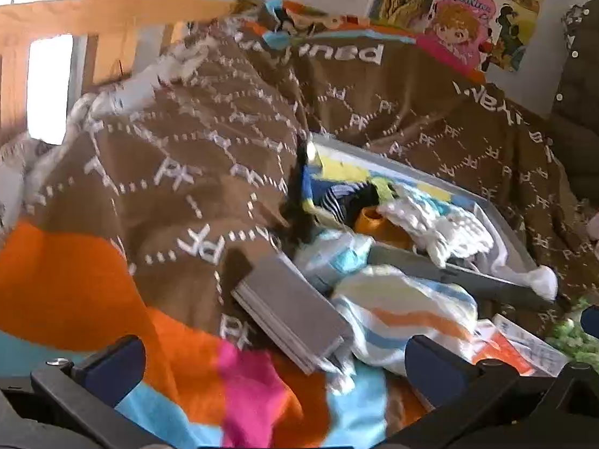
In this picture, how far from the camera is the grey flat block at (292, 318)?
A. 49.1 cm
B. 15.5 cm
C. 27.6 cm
C
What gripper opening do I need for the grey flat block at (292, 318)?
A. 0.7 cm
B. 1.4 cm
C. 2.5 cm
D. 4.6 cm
D
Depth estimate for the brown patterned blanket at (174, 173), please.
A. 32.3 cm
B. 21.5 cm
A
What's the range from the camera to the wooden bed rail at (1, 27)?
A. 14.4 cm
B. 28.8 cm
B
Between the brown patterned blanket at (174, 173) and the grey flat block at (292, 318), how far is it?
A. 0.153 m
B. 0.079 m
A
